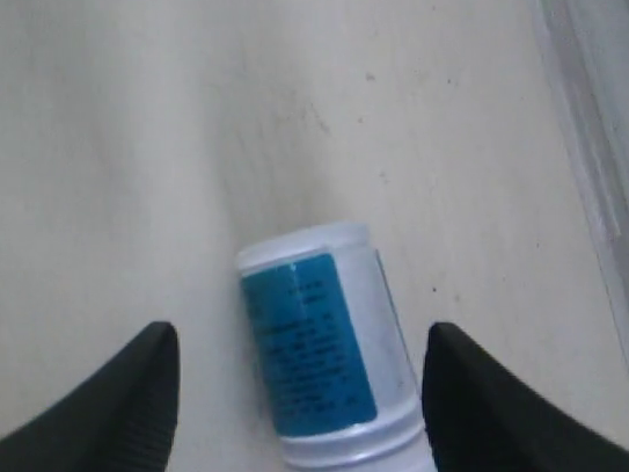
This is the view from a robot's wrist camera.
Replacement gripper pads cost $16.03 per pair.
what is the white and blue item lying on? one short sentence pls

It's lying on a pale, off-white surface with small dark specks.

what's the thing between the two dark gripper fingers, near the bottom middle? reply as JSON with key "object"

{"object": "small white container with a blue label"}

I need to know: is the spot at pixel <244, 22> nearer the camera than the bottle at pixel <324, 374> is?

No

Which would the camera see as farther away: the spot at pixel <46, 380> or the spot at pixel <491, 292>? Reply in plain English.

Given the spot at pixel <46, 380> and the spot at pixel <491, 292>, the farther one from the lens is the spot at pixel <491, 292>.

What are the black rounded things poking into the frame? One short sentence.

They look like the gripper's fingers.

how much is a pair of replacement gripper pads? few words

$16.03 per pair

